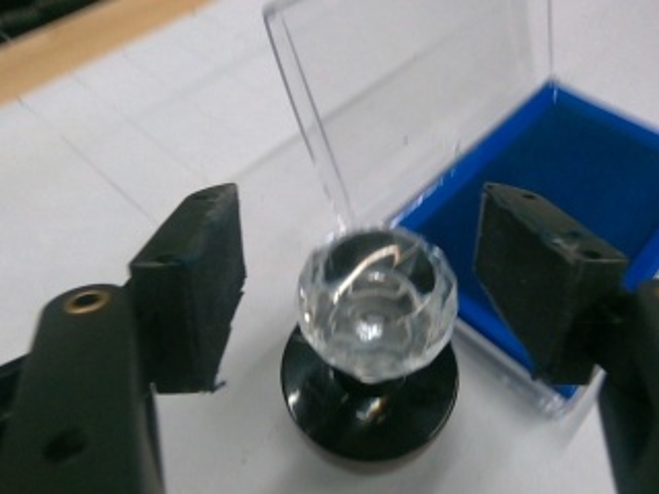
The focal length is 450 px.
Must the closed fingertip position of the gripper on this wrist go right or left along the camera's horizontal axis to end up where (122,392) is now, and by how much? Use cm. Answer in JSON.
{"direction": "left", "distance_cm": 3.4}

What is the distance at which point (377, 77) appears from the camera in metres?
0.24

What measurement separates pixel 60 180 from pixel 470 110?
0.20 meters

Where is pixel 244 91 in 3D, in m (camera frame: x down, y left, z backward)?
(-0.085, 0.047, -0.245)

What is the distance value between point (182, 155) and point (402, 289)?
0.535 feet

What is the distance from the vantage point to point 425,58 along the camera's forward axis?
25.3 cm

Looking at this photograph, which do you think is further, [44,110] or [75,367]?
[44,110]

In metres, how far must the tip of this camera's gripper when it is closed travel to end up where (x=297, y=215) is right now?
0.09

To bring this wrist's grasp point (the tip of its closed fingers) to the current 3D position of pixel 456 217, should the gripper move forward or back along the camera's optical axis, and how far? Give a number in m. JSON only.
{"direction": "forward", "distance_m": 0.063}

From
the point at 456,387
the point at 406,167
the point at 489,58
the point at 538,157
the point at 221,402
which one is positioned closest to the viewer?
the point at 456,387

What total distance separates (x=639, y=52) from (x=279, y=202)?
0.750 ft

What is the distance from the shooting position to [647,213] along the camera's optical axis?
0.17 meters

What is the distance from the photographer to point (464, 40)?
26.4 cm

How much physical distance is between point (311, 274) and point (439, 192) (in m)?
0.10

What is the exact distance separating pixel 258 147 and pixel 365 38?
9.4 centimetres

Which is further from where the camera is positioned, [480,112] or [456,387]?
[480,112]

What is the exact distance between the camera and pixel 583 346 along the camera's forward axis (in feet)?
0.26

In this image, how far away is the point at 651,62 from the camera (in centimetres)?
24.8

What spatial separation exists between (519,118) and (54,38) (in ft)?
1.05

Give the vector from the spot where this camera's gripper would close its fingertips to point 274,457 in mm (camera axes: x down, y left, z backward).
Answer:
(70, 24, -31)

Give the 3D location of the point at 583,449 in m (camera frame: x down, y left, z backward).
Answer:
(0.063, -0.079, -0.136)

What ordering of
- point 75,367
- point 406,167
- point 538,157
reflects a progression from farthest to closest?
point 406,167 > point 538,157 > point 75,367

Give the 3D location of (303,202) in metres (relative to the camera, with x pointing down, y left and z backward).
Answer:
(-0.020, 0.011, -0.198)

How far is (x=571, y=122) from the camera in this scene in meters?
0.20

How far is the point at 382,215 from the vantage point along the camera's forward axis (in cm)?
19.0

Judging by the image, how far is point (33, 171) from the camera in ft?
0.71
